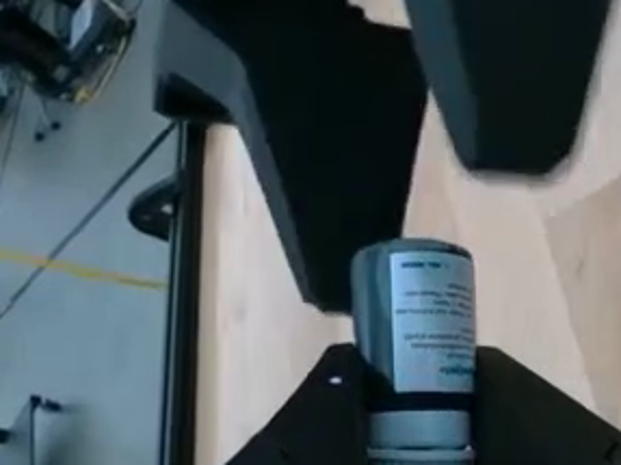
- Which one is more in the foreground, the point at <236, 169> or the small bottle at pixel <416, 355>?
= small bottle at pixel <416, 355>
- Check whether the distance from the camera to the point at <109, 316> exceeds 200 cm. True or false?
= true
